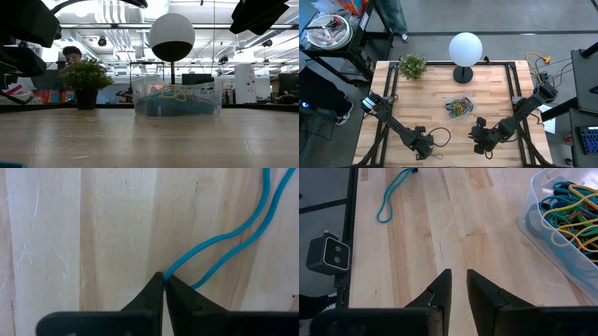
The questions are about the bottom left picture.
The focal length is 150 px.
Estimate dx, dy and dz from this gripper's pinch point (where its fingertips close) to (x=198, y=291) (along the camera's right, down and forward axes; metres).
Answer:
(0.021, 0.006, -0.012)

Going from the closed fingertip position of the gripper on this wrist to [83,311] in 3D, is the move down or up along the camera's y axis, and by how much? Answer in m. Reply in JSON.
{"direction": "down", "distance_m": 0.019}

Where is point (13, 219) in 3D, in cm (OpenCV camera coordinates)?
(-7.5, -1.9, 8.2)

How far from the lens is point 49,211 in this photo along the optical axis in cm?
8.2

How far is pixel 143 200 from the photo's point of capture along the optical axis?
0.082 metres

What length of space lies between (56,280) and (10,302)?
0.034 meters

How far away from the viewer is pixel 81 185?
0.079 m

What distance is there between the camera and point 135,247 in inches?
3.47

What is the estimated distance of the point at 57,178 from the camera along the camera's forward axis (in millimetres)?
77

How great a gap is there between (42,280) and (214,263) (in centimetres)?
10.6

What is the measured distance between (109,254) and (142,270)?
2.1 centimetres

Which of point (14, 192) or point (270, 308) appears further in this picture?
point (270, 308)

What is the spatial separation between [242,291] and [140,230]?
76mm

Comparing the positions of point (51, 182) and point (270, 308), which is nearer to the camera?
point (51, 182)

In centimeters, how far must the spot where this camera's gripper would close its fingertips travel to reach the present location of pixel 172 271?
1.9

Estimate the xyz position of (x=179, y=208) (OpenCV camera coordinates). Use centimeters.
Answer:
(1.6, -2.5, 8.3)

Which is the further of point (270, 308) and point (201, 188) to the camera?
point (270, 308)

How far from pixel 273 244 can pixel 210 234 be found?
0.040m

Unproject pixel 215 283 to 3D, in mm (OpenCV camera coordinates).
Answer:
(41, 19, 96)

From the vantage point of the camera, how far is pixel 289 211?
86 mm

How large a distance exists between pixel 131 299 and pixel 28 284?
0.063 meters

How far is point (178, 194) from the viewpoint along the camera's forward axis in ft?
0.267

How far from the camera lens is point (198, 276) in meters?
0.095

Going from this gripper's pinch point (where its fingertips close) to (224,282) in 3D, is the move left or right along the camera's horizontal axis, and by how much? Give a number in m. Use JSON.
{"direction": "right", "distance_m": 0.037}

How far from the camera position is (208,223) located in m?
0.086
